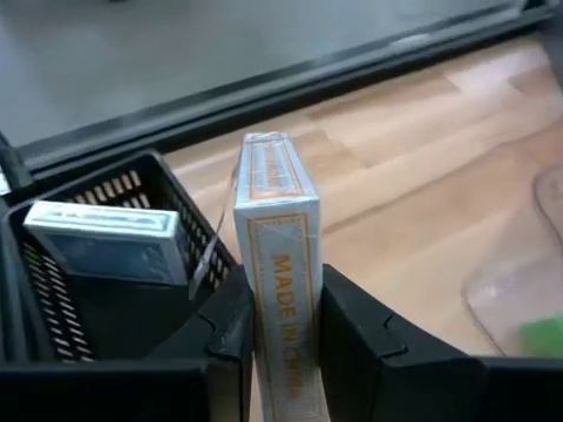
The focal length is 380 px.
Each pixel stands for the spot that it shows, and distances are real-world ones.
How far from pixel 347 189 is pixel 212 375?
0.302 metres

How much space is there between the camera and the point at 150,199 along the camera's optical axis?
286 millimetres

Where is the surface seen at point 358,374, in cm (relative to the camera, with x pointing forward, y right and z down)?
(6.5, 1.3, 2.8)

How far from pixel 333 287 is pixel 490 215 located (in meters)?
0.287

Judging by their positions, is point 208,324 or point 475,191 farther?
point 475,191

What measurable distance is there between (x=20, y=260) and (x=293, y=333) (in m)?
0.221

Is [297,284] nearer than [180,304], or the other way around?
[297,284]

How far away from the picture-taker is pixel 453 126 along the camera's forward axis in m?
0.392

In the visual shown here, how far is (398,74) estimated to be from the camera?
0.438 meters

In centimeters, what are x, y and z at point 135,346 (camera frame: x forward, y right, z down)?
(24.1, -9.6, 8.9)

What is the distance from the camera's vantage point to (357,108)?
396mm

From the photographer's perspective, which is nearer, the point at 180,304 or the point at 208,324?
the point at 208,324

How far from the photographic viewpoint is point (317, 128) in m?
0.372

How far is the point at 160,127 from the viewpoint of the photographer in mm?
341

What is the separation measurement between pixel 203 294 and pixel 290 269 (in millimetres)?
195

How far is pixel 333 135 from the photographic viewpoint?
36.9 centimetres

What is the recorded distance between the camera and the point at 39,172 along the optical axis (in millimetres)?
301

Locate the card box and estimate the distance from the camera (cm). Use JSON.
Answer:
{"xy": [278, 258], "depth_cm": 8.3}
